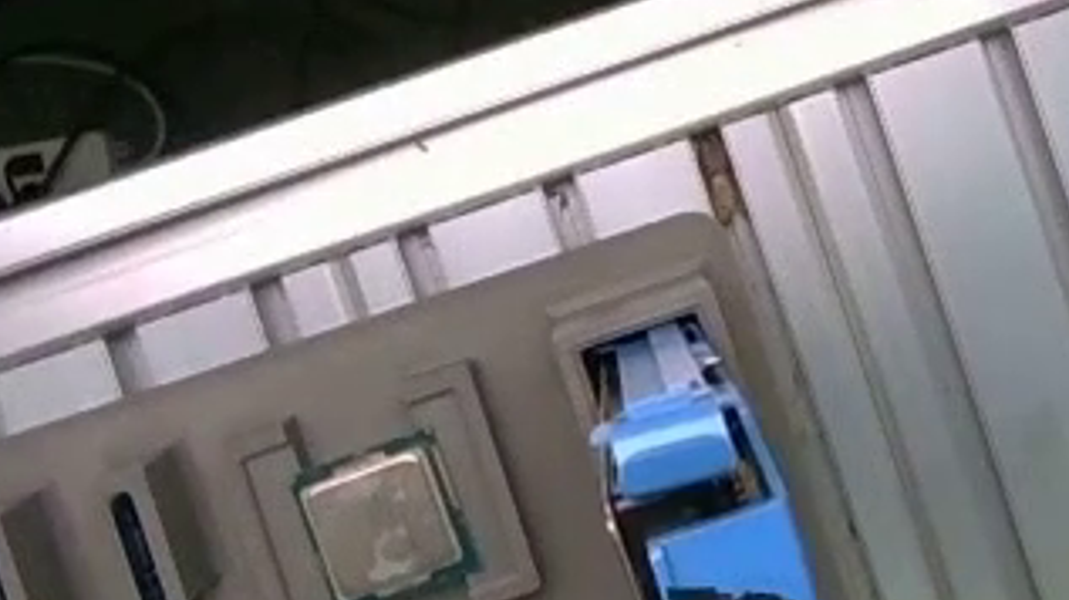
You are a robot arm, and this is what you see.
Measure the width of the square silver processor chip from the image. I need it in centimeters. 3.2 centimeters
